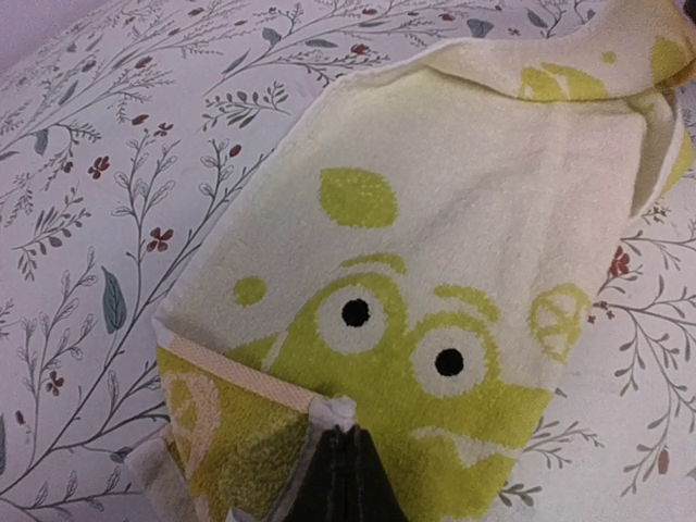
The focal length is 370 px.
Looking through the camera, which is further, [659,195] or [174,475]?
[659,195]

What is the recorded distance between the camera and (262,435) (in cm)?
11.1

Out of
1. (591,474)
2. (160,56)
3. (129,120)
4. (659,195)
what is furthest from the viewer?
(160,56)

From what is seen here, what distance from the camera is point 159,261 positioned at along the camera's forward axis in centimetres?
15.2

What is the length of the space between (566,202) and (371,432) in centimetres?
11.9

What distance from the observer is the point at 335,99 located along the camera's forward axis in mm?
179

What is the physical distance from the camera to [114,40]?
25.6cm

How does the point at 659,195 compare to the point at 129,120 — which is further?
the point at 129,120

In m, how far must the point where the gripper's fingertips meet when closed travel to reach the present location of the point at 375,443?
0.020

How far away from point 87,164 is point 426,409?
0.738ft

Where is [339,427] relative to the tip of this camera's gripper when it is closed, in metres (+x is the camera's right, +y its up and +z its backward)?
(-0.002, 0.003, -0.005)

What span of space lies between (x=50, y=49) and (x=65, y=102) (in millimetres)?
168

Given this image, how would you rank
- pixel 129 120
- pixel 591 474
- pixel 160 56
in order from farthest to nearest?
pixel 160 56 > pixel 129 120 > pixel 591 474

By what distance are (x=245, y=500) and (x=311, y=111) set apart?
0.171 meters

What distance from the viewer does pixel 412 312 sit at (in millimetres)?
124

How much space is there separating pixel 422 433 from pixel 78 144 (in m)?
0.256

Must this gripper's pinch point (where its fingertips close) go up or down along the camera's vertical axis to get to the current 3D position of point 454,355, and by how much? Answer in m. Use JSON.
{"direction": "up", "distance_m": 0.019}

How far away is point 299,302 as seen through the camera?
0.134m

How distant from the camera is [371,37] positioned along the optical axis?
0.696ft

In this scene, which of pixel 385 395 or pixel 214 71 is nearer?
pixel 385 395

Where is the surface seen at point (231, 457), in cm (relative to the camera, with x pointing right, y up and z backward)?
(-3.9, -6.9, -11.1)

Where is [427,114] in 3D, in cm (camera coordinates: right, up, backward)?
(4.1, 7.0, -17.1)

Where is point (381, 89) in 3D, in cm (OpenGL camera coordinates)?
(1.9, 8.8, -18.2)

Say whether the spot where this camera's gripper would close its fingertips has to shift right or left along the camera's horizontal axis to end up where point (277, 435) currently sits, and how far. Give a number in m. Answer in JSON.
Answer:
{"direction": "left", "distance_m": 0.022}

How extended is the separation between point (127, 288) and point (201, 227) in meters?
0.044

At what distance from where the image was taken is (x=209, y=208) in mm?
161

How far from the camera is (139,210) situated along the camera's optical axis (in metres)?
0.165
